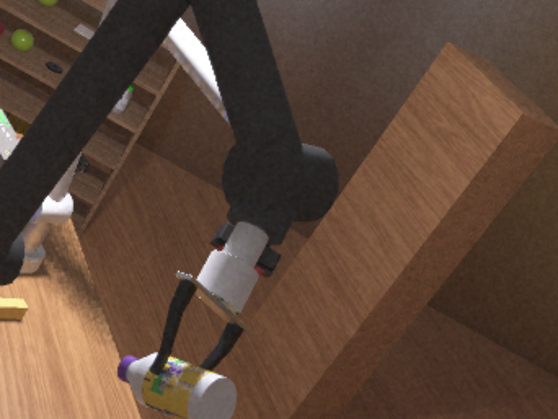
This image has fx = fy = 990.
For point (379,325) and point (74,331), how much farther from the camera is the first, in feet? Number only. 4
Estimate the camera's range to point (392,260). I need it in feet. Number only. 9
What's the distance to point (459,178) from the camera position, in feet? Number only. 9
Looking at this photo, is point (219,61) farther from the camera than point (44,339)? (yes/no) No
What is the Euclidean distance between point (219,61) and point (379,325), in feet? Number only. 6
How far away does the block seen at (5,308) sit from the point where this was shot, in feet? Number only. 5
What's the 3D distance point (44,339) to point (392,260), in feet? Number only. 5
